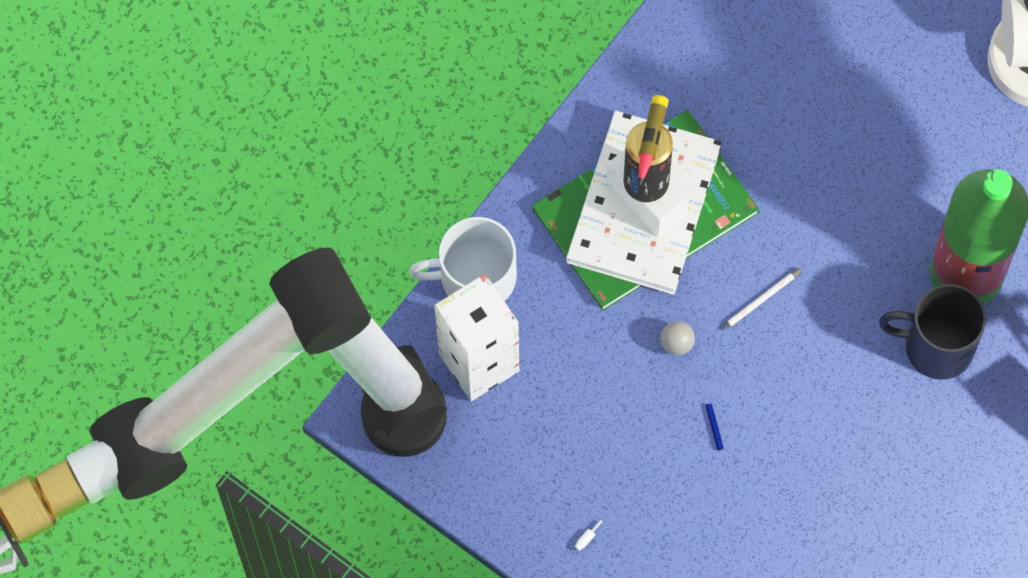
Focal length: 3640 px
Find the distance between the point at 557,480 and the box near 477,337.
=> Around 24 cm
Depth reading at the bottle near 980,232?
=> Around 404 cm
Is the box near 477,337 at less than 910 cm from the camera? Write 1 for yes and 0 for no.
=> 1
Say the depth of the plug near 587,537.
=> Around 418 cm
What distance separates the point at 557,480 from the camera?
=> Around 421 cm
